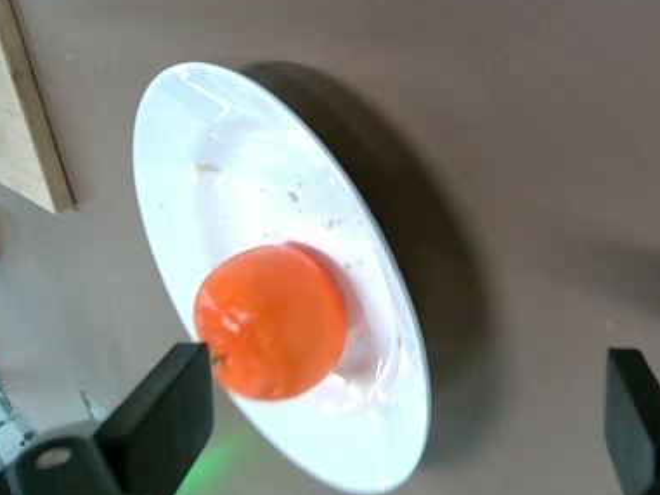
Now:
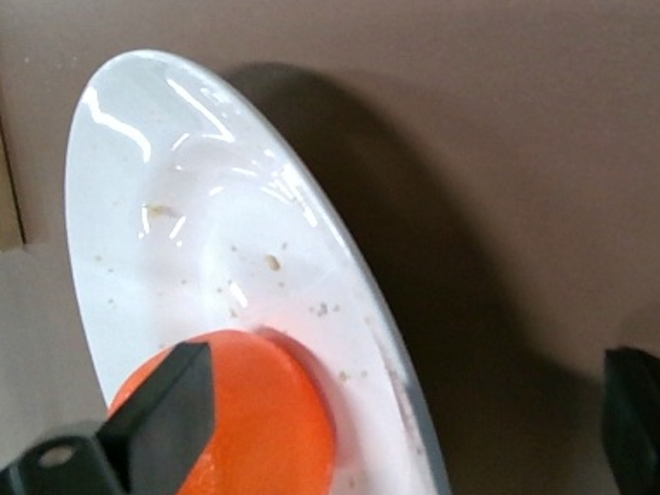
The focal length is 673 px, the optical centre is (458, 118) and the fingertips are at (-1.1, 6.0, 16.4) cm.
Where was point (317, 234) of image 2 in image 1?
[324, 175]
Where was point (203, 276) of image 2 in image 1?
[241, 211]
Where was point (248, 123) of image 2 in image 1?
[270, 106]
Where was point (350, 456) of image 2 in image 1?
[357, 319]
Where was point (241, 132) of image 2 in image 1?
[265, 111]
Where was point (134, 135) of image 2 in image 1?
[184, 117]
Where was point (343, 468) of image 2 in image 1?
[353, 328]
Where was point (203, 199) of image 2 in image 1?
[238, 158]
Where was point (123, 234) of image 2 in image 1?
[179, 187]
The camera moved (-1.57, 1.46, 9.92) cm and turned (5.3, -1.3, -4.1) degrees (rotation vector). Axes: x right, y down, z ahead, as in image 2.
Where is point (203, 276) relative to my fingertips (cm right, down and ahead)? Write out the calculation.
Match in image 1: (241, 211)
Lens distortion: small
Without the rotation = (241, 211) rotated by (-5.3, 1.3, 4.1) degrees = (246, 259)
Parallax in x = 246 - 203 = 43 px
Pixels from centre = 246 - 458 = -212 px
Depth = (focal length · move right - pixels from centre · move ahead) / parallax = (673 · (-1.57) - (-212) · 9.92) / 43 = (-1056.61 - (-2103.04)) / 43 = 1046.43 / 43 = 24.3 cm
Right of the camera = (x - centre x) · depth / focal length = (203 - 458) · 24.3 / 673 = -9.2 cm
Down from the camera = (y - centre y) · depth / focal length = (276 - 118) · 24.3 / 673 = 5.7 cm
From the fingertips = (right, down, depth) - fingertips = (-9.2, 5.7, 24.3) - (-1.1, 6.0, 16.4) = (-8.1, -0.3, 7.9) cm
Would closing now pinch that exact spot? no
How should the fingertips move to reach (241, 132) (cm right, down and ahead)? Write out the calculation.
Match in image 1: (265, 111)
Lens distortion: small
Without the rotation = (265, 111) rotated by (-5.3, 1.3, 4.1) degrees = (280, 160)
Parallax in x = 280 - 241 = 39 px
Pixels from centre = 280 - 458 = -178 px
Depth = (focal length · move right - pixels from centre · move ahead) / parallax = (673 · (-1.57) - (-178) · 9.92) / 39 = (-1056.61 - (-1765.76)) / 39 = 709.15 / 39 = 18.2 cm
Right of the camera = (x - centre x) · depth / focal length = (241 - 458) · 18.2 / 673 = -5.9 cm
Down from the camera = (y - centre y) · depth / focal length = (132 - 118) · 18.2 / 673 = 0.4 cm
From the fingertips = (right, down, depth) - fingertips = (-5.9, 0.4, 18.2) - (-1.1, 6.0, 16.4) = (-4.8, -5.6, 1.8) cm
Would closing now pinch that exact spot? no
